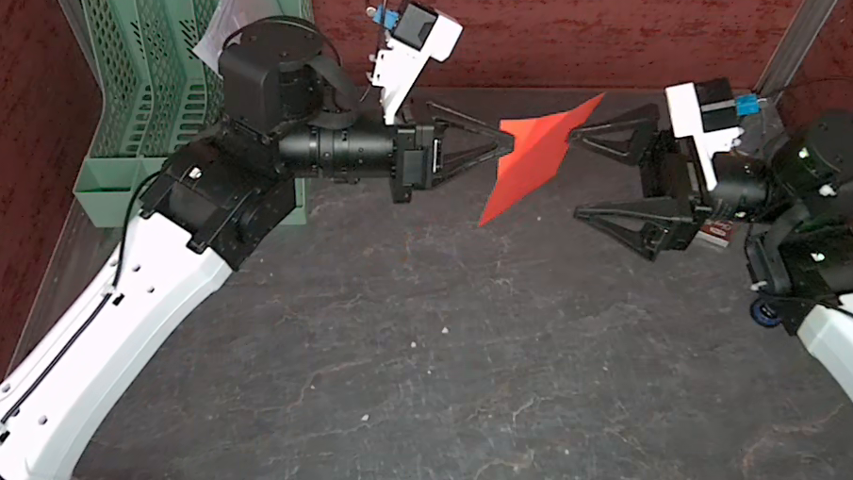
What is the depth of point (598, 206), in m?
0.56
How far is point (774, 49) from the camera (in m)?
1.20
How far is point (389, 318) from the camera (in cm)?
95.7
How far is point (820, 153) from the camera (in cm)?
50.1
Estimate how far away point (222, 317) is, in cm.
95.3
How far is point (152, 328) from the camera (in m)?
0.44
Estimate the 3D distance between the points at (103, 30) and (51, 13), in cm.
8.4
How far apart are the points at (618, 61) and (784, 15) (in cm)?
27.4
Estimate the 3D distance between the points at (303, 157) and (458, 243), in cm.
56.2
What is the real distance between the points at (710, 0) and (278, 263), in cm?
80.9
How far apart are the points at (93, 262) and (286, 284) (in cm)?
30.1
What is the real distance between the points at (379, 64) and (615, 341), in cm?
61.1
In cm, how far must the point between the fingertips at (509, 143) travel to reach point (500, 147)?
1.0
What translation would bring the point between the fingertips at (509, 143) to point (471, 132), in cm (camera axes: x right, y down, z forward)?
-3.2, -0.9, -1.8
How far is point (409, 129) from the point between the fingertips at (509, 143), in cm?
10.3
